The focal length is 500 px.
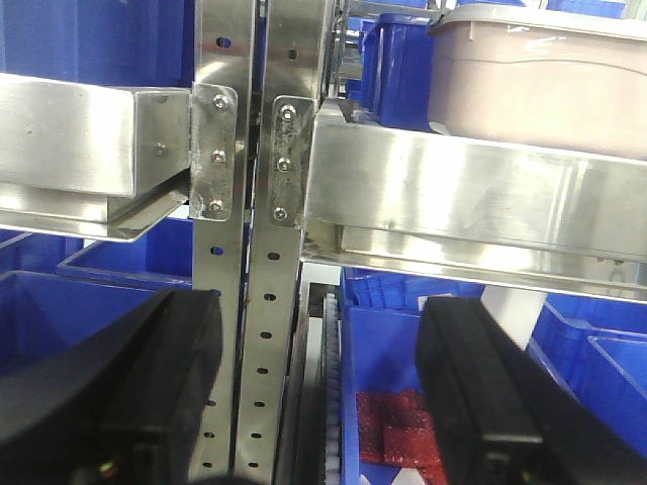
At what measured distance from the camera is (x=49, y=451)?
0.205ft

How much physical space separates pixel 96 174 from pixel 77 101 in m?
0.046

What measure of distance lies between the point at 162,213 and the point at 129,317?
15.20 inches

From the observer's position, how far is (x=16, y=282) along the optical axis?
87.9cm

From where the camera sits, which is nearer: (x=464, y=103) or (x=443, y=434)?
(x=443, y=434)

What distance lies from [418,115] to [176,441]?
0.784 meters

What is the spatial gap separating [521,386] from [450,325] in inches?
0.82

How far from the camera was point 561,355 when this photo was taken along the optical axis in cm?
93.6

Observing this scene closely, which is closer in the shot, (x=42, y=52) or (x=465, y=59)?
(x=42, y=52)

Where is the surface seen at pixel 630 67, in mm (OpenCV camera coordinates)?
(302, -144, 477)

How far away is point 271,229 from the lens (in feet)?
1.468

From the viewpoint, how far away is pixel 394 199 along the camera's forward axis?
347 mm

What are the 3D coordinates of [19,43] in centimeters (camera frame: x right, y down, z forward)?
(-21.2, -12.9, 37.2)

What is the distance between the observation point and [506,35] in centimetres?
49.9

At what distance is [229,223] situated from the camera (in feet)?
1.460

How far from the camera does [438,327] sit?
0.106 metres

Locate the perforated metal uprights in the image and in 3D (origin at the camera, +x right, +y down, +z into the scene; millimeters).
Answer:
(258, 244), at (-46, 21, 451)

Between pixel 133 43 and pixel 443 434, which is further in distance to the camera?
pixel 133 43
